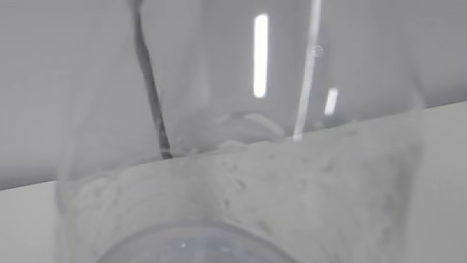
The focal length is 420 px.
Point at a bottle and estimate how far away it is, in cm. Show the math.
Pixel: (238, 171)
Edge pixels: (59, 204), (407, 204)
Apparent size = 407 - 59 = 348 px
Actual size ≈ 26.7 cm
Depth = focal length · actual size / apparent size = 420 · 26.7 / 348 = 32.2 cm
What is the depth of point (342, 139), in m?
0.36
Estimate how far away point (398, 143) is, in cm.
34.7
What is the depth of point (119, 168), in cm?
34.8
